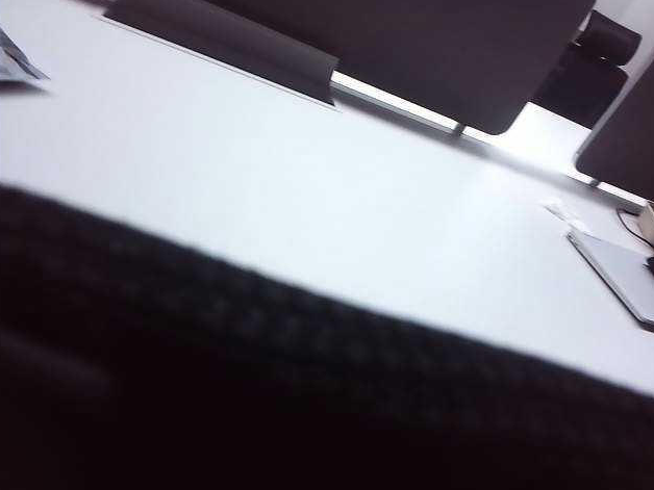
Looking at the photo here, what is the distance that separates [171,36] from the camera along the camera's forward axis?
2.467 ft

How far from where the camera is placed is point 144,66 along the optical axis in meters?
0.642

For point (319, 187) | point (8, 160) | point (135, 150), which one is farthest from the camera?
point (319, 187)

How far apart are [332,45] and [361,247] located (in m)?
0.510

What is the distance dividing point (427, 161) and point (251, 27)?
372 millimetres

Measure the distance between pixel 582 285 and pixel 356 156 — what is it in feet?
1.218

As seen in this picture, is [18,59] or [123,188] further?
[18,59]

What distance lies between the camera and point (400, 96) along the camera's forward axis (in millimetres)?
912

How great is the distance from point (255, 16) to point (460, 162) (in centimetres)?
45.2

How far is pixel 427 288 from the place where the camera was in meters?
0.494

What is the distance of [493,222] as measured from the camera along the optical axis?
2.355ft

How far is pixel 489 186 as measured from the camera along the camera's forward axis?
847 mm

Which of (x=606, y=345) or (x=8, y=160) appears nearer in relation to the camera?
(x=8, y=160)

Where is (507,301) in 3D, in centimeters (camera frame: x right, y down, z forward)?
(20.8, 6.5, 54.2)

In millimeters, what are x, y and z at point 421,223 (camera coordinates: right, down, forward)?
(123, -29, 613)

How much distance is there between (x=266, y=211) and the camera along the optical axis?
0.483 m

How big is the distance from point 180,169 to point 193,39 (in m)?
0.407

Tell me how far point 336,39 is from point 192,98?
1.143 ft

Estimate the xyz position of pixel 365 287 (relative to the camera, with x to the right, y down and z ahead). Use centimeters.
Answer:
(3.6, 4.1, 45.0)

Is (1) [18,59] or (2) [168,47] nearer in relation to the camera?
(1) [18,59]

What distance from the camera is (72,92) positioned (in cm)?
51.2

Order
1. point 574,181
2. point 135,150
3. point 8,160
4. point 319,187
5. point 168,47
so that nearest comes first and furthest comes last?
point 8,160
point 135,150
point 319,187
point 168,47
point 574,181

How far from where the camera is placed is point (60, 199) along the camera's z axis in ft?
1.231
